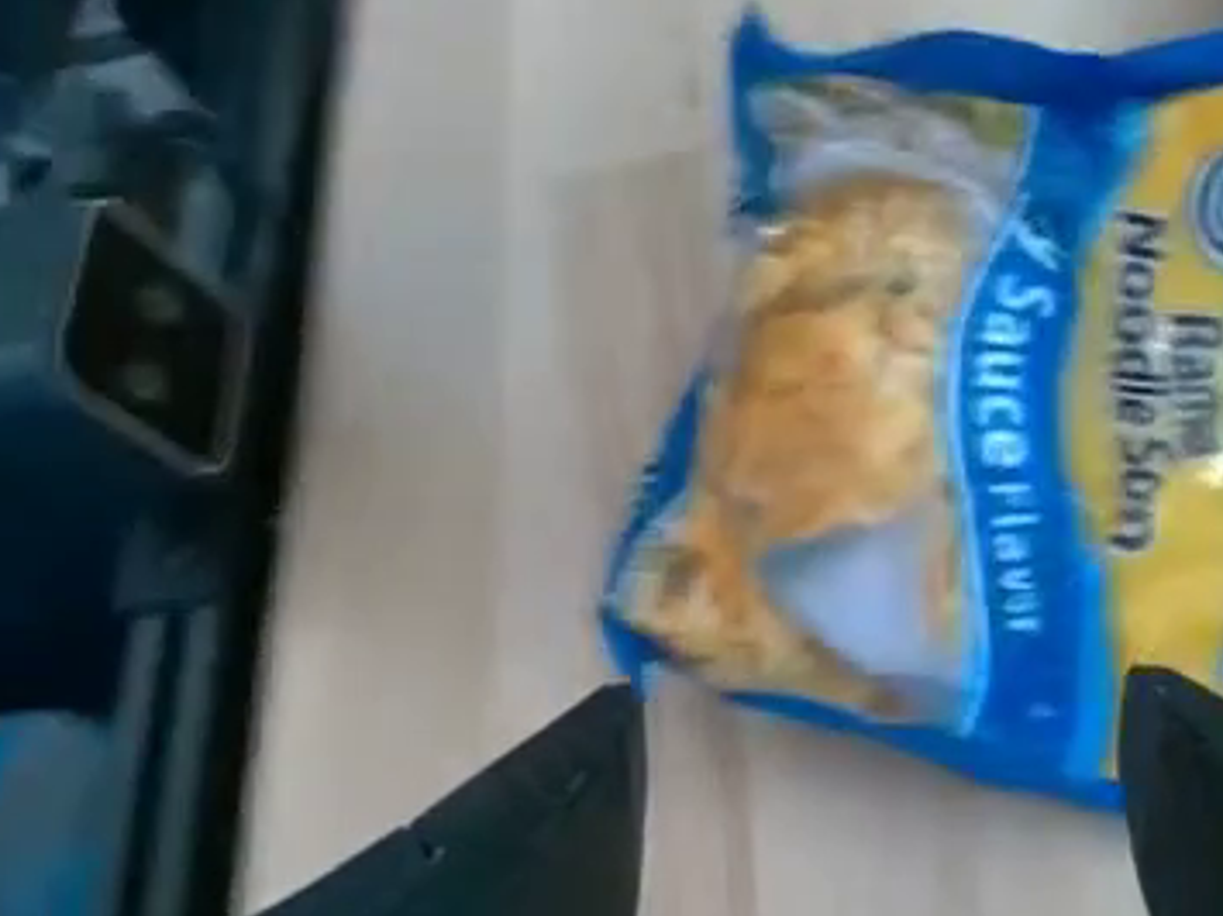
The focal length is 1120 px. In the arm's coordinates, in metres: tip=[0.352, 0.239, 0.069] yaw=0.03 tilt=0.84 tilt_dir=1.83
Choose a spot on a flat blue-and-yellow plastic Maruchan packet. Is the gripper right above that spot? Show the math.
Flat blue-and-yellow plastic Maruchan packet: at (990, 380)
Spot straight below the gripper: (951, 865)
Offset right in the image ~ 0.014 m
Offset up in the image ~ 0.058 m
Image right, in the arm's axes = (cos(yaw), sin(yaw)) = (cos(0.03), sin(0.03)) = (1.000, 0.030)
Image up, in the arm's axes = (-sin(yaw), cos(yaw)) = (-0.030, 1.000)
Move = offset right * image right + offset up * image up = 0.014 * (1.000, 0.030) + 0.058 * (-0.030, 1.000) = (0.012, 0.058) m
Goal = tip + move = (0.352, 0.239) + (0.012, 0.058) = (0.364, 0.297) m
Distance to move = sqrt(0.012**2 + 0.058**2) = 0.059 m
Lined up (within 0.02 m)? 0.059 >= 0.02, so no
